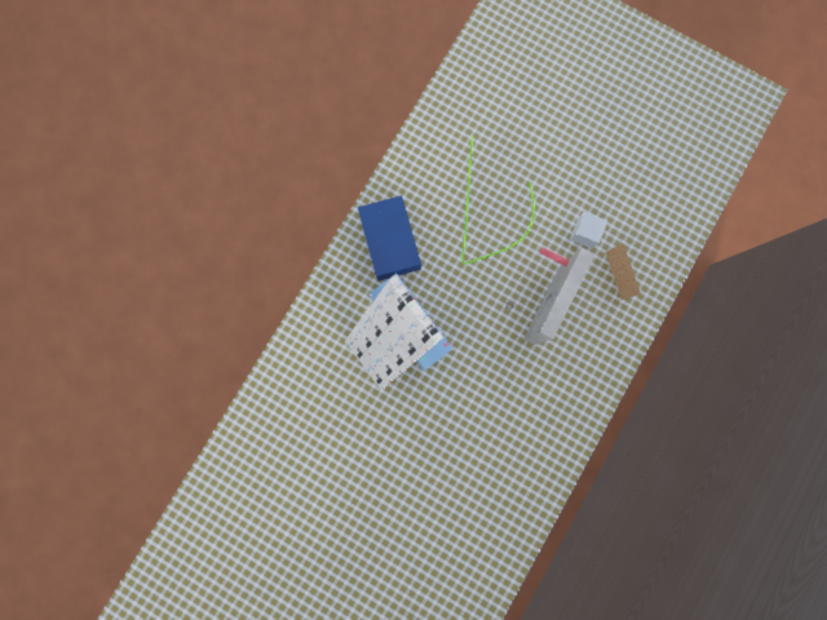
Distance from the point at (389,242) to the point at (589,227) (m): 0.33
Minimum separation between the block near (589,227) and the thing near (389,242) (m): 0.26
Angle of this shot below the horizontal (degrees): 83
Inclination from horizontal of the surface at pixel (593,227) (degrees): 0
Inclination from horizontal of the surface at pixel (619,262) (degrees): 79
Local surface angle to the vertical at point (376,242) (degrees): 90
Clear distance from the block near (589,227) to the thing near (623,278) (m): 0.02
